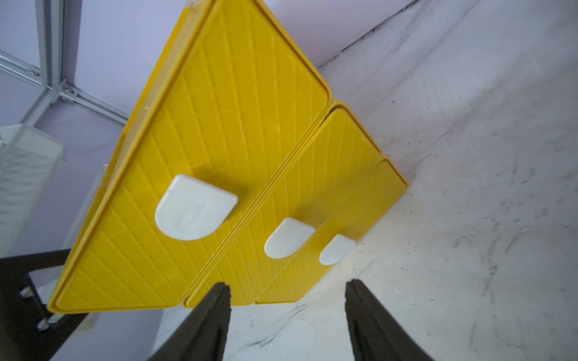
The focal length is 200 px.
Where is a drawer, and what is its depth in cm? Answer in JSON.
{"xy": [235, 98], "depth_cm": 9.7}
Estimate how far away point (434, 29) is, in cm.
26.1
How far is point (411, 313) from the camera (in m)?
0.180
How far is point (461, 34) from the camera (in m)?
0.235
